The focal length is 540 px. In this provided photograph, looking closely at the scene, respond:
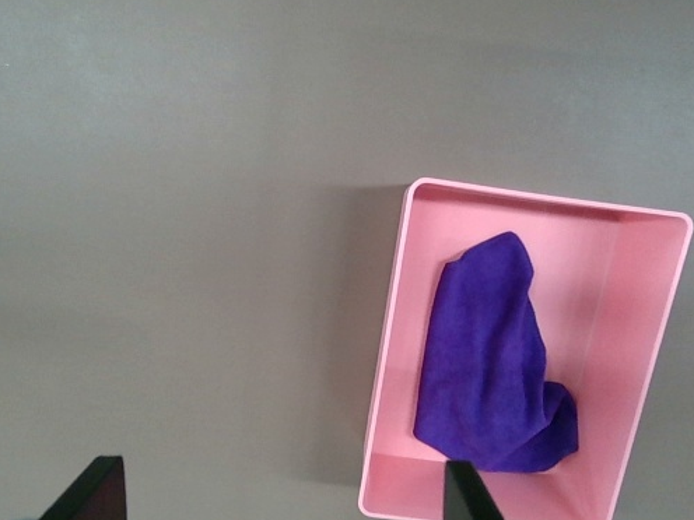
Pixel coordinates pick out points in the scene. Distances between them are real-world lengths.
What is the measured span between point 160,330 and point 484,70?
0.42m

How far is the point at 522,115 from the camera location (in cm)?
53.7

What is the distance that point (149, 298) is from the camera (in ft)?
1.85

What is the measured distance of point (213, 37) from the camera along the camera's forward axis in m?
0.52

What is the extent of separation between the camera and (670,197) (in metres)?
0.55

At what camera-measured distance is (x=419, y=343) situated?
0.58 meters

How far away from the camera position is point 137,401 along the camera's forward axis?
1.918ft

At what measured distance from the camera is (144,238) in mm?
552

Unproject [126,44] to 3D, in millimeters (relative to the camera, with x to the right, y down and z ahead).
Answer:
(-214, -209, 519)

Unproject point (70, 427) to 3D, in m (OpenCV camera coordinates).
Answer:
(-0.311, 0.188, 0.590)

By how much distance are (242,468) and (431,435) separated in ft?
0.71

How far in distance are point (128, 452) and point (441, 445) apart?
0.35 meters

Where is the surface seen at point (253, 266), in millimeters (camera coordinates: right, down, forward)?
(-97, 7, 559)

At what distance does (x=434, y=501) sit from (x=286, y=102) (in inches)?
16.74

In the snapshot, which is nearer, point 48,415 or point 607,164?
point 607,164

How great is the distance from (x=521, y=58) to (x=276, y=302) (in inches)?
13.43

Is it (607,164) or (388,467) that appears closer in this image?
(607,164)

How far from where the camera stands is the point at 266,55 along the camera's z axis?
1.718 feet

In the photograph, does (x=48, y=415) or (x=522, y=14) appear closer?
(x=522, y=14)

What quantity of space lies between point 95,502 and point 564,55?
54.6 centimetres

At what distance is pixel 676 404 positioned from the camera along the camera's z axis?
59.4 cm
